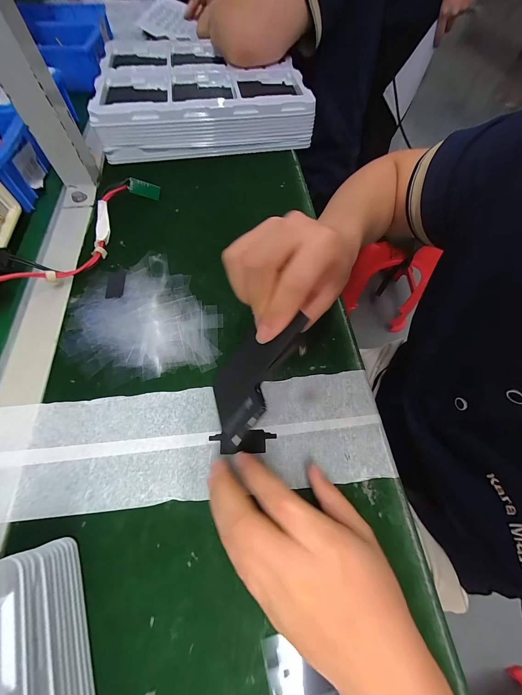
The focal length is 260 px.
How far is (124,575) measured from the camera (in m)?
0.18

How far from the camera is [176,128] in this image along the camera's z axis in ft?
1.16

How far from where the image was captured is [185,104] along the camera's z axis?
33.9 centimetres

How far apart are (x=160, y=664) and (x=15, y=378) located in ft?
0.81

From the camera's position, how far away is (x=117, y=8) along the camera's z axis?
537 mm

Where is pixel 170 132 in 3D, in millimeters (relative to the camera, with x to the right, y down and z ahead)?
(-126, -297, 358)

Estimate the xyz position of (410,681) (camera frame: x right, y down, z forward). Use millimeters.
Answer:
(72, 161, 124)

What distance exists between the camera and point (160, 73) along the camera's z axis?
0.38 meters

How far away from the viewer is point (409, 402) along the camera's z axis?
28.1cm

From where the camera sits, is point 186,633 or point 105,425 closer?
point 186,633

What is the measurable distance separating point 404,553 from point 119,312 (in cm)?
32.2

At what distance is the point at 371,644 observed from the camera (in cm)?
12.8

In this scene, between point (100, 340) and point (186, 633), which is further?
point (100, 340)

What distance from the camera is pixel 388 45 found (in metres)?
0.62

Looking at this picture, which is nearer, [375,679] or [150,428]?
[375,679]

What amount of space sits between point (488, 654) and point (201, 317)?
1.20 m

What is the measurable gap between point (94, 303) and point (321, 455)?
0.27 m

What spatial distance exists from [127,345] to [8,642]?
7.64 inches

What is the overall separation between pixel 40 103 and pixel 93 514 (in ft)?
1.34

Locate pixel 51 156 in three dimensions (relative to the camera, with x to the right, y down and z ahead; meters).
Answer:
(-0.259, -0.236, 0.319)

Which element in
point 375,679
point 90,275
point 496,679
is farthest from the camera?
point 496,679

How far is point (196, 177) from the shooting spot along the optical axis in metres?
0.37

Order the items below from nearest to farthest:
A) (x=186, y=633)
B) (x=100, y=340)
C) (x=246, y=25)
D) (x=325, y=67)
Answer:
(x=186, y=633)
(x=100, y=340)
(x=246, y=25)
(x=325, y=67)
